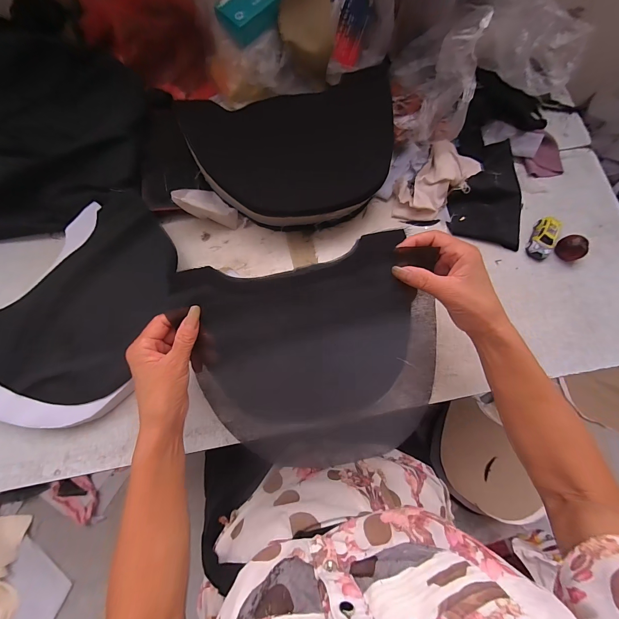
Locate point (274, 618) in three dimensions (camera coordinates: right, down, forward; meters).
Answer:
(-0.024, 0.213, 0.213)

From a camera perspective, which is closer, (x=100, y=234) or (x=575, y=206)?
(x=100, y=234)

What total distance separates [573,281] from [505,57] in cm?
31.9

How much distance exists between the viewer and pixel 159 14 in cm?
46.6

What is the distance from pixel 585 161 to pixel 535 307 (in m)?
0.262

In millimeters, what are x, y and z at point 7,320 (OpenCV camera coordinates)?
(-368, 14, 377)

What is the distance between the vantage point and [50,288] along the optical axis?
1.270 feet

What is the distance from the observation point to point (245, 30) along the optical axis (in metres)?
0.435

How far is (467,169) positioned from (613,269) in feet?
0.824

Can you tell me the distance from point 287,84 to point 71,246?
1.305 feet

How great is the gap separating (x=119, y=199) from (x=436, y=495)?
595mm

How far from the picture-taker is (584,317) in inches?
17.50

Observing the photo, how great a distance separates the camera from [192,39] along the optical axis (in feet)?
1.615

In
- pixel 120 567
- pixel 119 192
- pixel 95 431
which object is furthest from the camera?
pixel 119 192

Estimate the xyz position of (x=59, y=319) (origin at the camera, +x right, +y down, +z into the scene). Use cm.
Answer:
(-30.5, 1.3, 37.7)

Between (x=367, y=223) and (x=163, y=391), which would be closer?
(x=163, y=391)

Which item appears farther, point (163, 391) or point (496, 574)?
point (163, 391)

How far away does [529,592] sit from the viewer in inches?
7.76

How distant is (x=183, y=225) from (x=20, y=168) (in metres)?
0.206

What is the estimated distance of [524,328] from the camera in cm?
43.3

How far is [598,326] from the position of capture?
0.438 m

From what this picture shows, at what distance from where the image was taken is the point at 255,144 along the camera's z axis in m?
0.410

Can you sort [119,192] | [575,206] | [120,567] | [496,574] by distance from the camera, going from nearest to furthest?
[496,574], [120,567], [119,192], [575,206]
